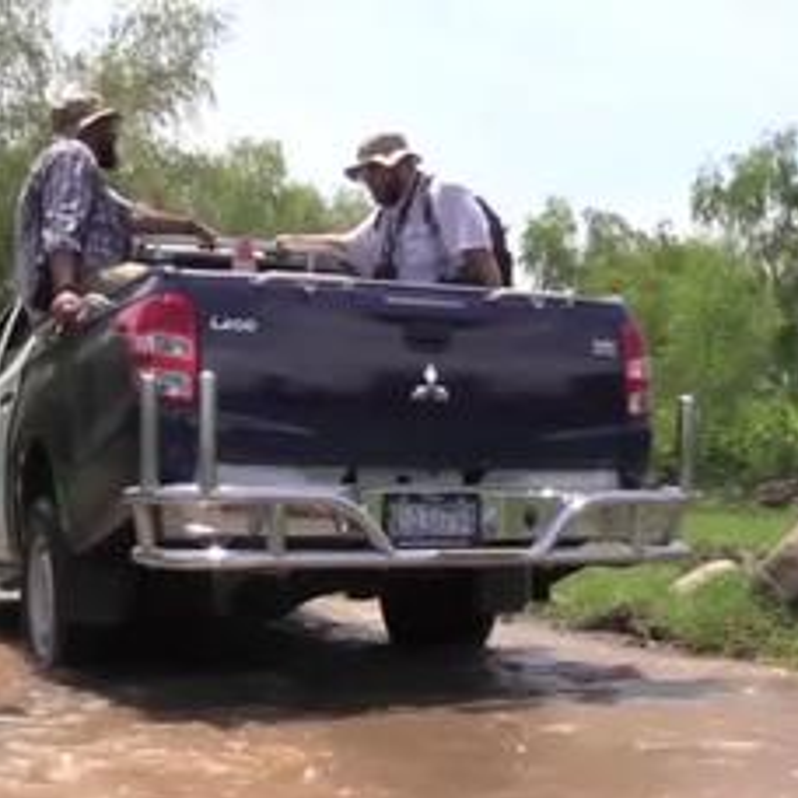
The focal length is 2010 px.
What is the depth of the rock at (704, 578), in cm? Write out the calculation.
Endpoints: (670, 590), (734, 560)
Real size ≈ 36.5 cm
Size in pixels = √((734 − 670)² + (590 − 560)²) = 71 px
Distance = focal length × real size ÷ size in pixels = 2010 × 36.5 ÷ 71 = 1033.3 cm
